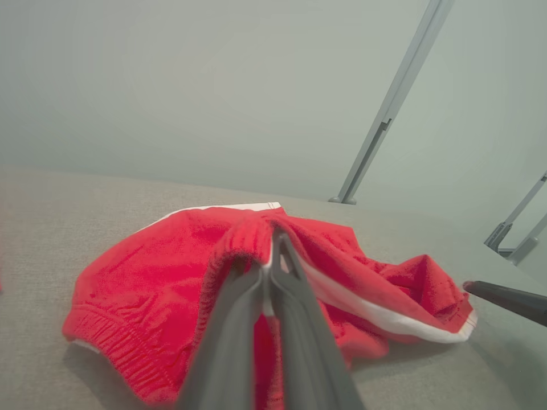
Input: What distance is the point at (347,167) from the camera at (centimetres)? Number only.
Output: 81
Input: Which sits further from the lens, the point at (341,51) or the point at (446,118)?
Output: point at (446,118)
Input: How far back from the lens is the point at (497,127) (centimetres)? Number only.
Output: 87
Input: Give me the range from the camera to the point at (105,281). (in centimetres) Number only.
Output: 19
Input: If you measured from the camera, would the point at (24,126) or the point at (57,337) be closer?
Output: point at (57,337)
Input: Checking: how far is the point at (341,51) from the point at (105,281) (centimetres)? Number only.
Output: 63
